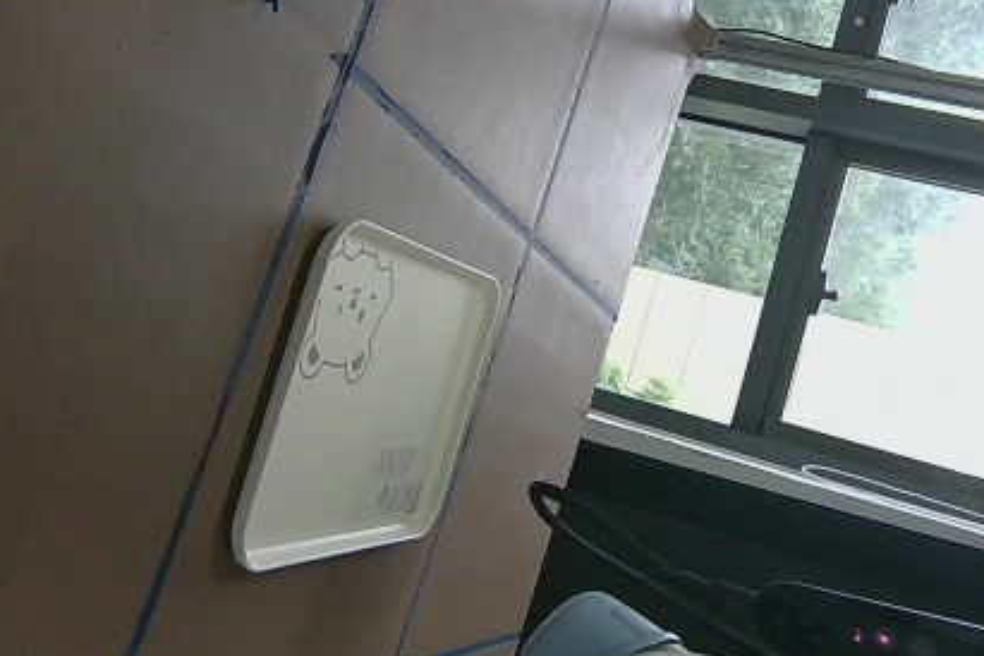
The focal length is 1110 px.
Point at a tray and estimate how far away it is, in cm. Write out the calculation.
Position in the image: (377, 384)
Endpoints: (323, 557), (419, 246)
Size in the image = sqrt((419 - 323)^2 + (557 - 246)^2) = 325 px
Actual size ≈ 22.2 cm
Distance = focal length * actual size / size in the image = 1110 * 22.2 / 325 = 75.8 cm
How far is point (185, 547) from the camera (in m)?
0.607
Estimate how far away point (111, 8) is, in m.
0.463
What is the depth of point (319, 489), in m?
0.739
